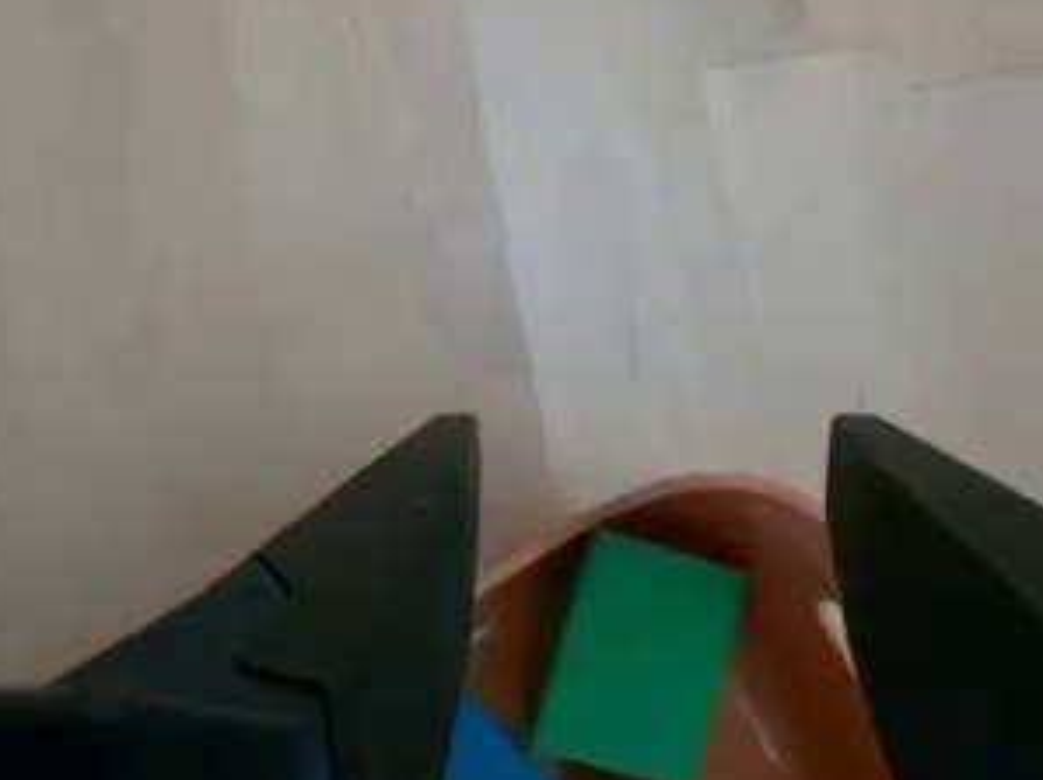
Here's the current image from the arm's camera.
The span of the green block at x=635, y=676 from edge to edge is 0.03 m.
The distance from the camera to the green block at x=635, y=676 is 0.20 m.
